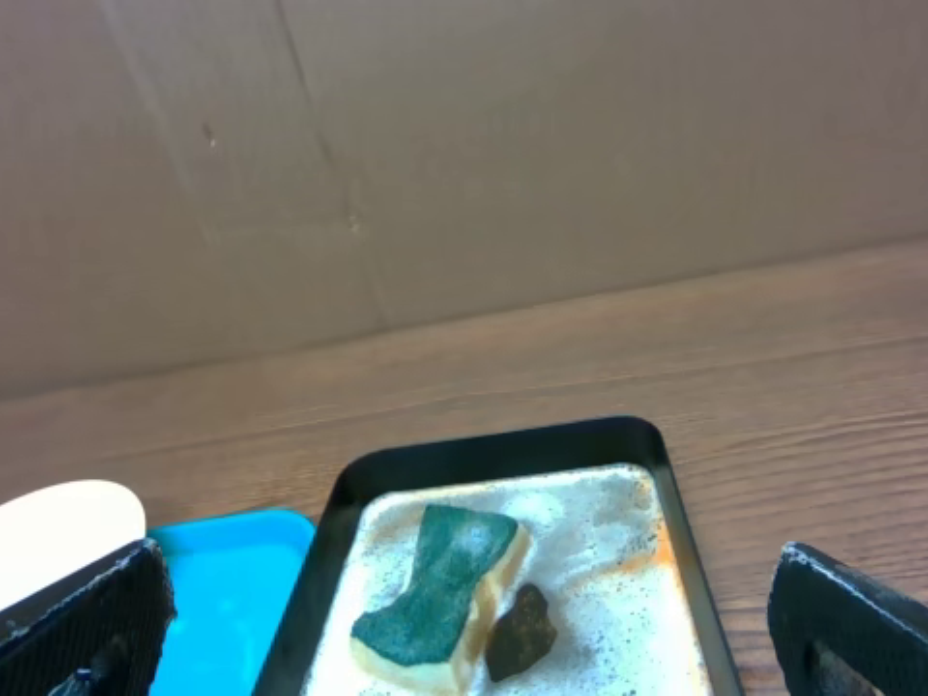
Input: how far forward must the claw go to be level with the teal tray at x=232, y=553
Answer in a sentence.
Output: The gripper's remaining advance to be level with the teal tray at x=232, y=553 is 22.6 cm.
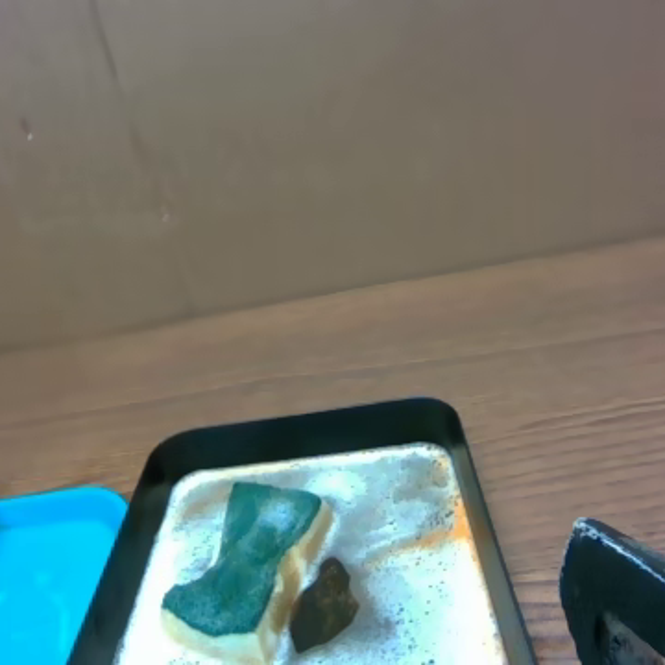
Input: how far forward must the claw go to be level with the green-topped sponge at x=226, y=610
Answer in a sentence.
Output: The gripper's remaining advance to be level with the green-topped sponge at x=226, y=610 is 11.8 cm.
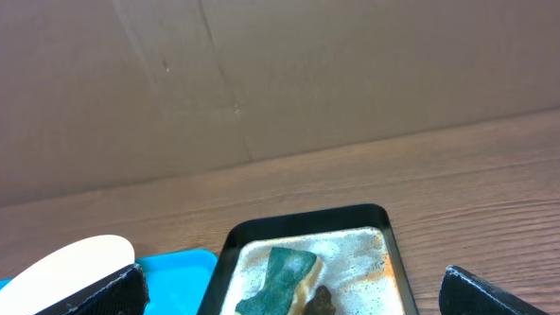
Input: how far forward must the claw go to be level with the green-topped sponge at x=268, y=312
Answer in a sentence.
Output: The gripper's remaining advance to be level with the green-topped sponge at x=268, y=312 is 11.8 cm.
